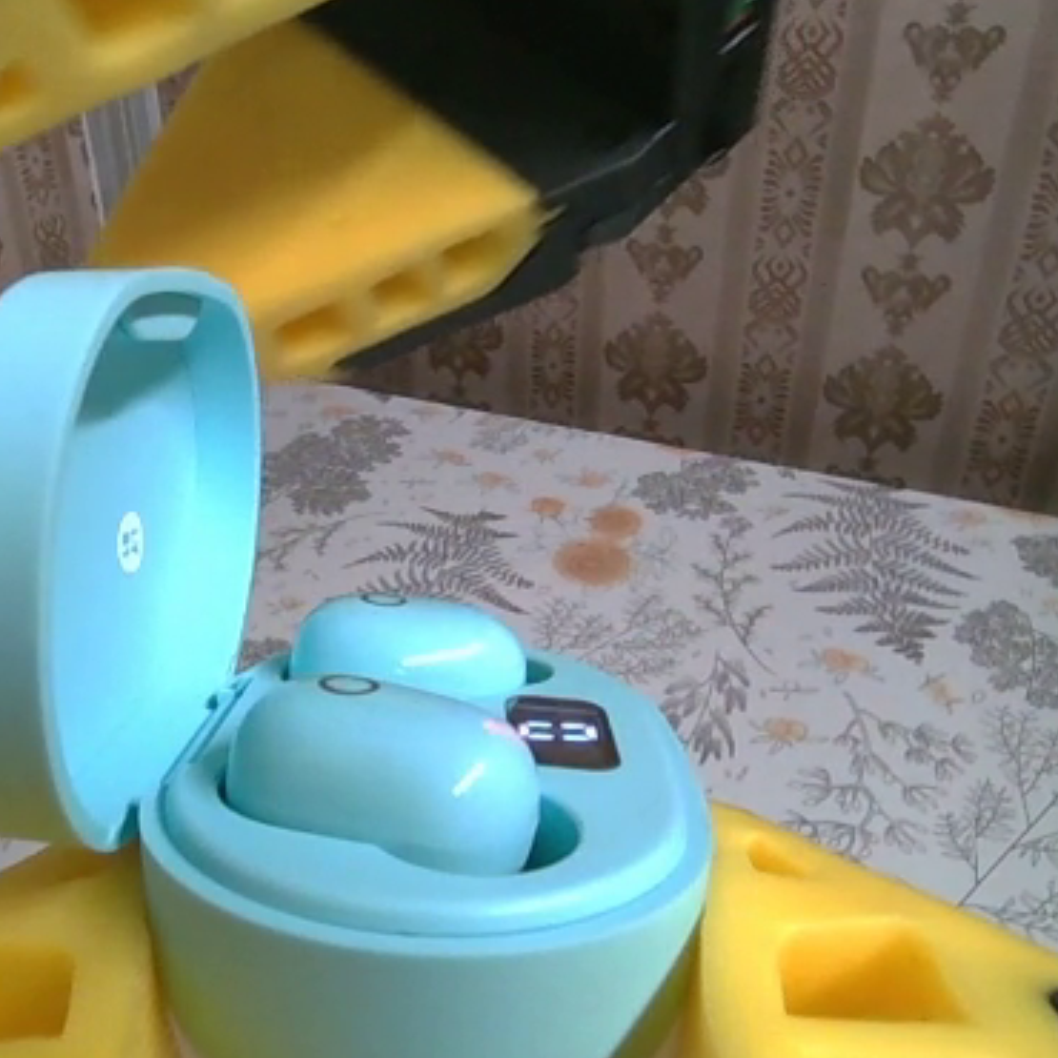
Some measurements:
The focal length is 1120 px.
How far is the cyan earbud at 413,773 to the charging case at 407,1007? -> 1.3 cm
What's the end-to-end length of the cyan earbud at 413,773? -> 2.0 cm
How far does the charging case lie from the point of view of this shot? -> 6.0 cm
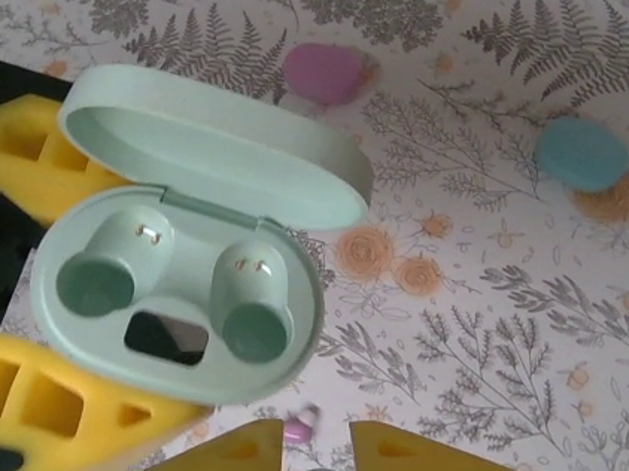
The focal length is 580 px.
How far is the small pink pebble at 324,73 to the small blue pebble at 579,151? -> 18.9 cm
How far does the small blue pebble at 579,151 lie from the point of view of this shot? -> 38.9 cm
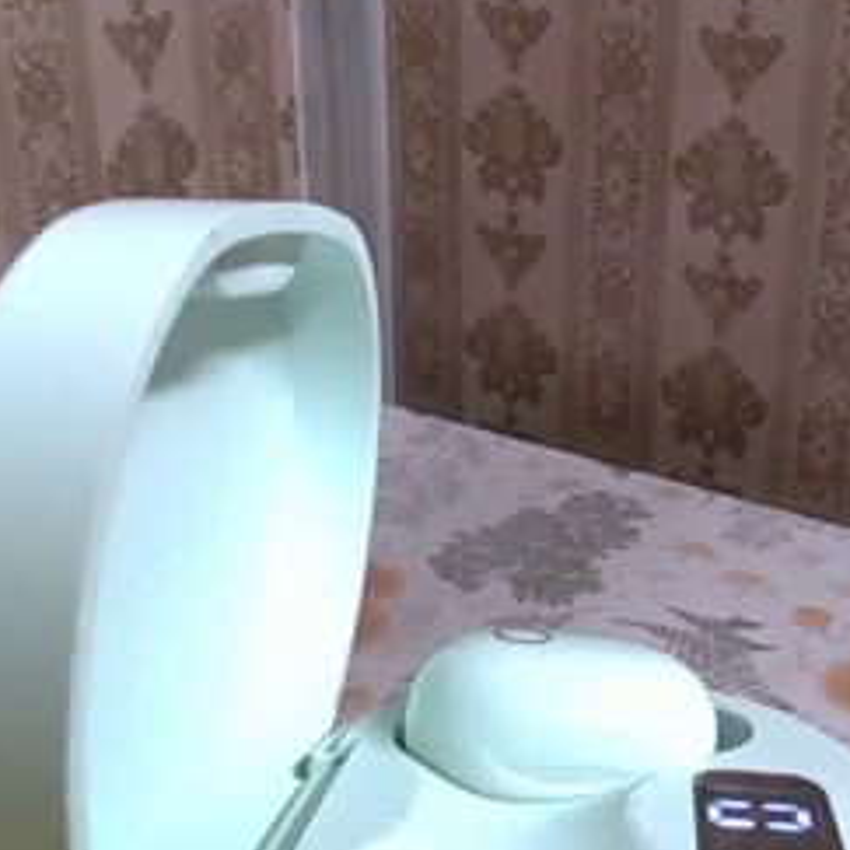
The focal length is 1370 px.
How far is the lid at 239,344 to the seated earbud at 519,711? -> 3.1 cm
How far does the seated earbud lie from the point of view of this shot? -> 8.7 cm
